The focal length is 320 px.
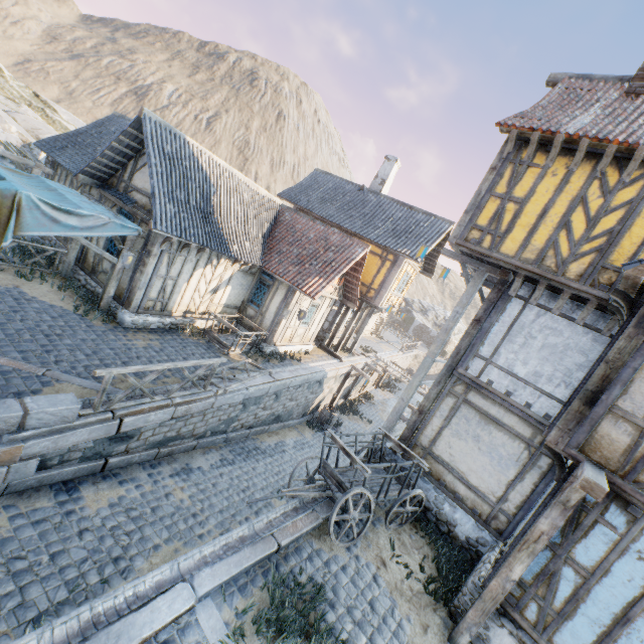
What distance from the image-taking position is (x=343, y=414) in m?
20.6

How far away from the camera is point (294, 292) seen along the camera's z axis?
14039 mm

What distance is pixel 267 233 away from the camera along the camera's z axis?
15352 millimetres

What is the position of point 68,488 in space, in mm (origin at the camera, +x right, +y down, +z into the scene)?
(-5004, 3293, 6367)

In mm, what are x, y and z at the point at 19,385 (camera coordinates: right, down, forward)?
(-6016, 1271, 6406)

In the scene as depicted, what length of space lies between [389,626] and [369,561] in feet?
3.68

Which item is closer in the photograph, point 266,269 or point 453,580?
point 453,580

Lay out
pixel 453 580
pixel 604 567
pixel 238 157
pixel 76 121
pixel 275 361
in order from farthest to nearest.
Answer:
pixel 238 157 > pixel 76 121 > pixel 275 361 > pixel 453 580 > pixel 604 567

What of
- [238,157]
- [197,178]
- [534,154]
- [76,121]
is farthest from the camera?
[238,157]

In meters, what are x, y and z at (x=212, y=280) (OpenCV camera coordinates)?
(-4.41, -1.69, 13.00)

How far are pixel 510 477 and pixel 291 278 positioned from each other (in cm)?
1006

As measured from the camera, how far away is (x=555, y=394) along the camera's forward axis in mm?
7566

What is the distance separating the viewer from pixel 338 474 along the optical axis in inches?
294

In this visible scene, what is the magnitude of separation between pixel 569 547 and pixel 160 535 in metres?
7.55

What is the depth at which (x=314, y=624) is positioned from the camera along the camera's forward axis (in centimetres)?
486

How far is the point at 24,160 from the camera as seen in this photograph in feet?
40.2

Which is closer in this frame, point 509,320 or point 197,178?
point 509,320

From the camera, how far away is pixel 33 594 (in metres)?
4.60

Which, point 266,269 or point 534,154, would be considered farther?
point 266,269

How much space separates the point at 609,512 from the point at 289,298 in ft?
37.9

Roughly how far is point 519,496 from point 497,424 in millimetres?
1678

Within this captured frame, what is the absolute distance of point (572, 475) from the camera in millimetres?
5156

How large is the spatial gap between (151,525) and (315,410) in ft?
39.4
